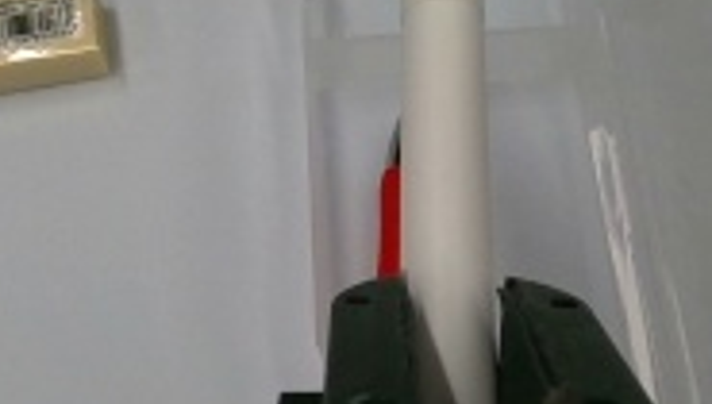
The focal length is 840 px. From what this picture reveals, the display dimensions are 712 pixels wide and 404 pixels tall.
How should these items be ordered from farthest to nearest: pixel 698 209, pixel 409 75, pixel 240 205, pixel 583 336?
pixel 240 205, pixel 698 209, pixel 409 75, pixel 583 336

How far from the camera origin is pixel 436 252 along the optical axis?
90mm

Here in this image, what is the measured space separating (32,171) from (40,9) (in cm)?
4.0

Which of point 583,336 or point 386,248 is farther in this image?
point 386,248

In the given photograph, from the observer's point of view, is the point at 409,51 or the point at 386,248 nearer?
the point at 409,51

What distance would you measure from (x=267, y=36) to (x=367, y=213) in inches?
2.24

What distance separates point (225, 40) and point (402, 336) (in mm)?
157

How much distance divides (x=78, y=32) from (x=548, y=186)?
0.121m

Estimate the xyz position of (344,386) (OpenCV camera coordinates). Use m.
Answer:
(-0.001, 0.016, 0.072)

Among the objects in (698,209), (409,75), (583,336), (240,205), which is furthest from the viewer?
(240,205)

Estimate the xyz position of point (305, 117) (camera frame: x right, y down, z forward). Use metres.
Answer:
(-0.012, -0.021, 0.213)

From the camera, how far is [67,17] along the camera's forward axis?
0.211 meters

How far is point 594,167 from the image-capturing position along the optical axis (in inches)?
8.12

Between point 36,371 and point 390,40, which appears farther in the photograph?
point 390,40

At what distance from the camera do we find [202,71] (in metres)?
0.219

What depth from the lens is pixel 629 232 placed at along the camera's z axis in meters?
0.199

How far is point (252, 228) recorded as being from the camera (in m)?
0.200

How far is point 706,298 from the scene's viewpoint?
175 mm

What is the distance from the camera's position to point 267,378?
7.26 inches

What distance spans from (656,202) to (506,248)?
0.039 m

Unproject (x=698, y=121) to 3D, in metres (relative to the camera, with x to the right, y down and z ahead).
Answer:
(0.073, -0.017, 0.179)

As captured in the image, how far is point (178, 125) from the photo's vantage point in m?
0.213
